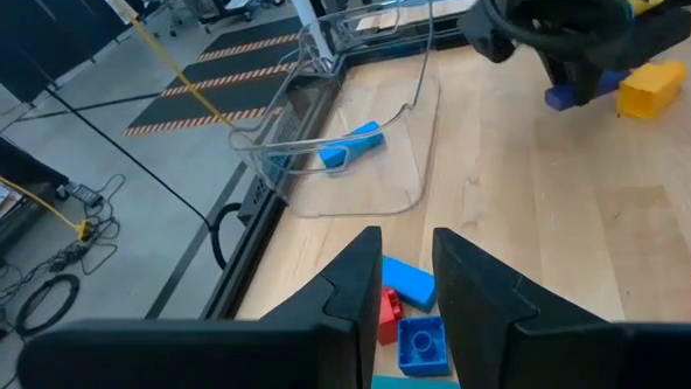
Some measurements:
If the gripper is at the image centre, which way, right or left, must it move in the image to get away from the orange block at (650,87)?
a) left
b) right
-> a)
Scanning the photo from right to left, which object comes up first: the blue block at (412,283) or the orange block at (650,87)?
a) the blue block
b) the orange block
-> b)
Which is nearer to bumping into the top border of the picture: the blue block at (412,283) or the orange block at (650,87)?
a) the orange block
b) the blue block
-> a)
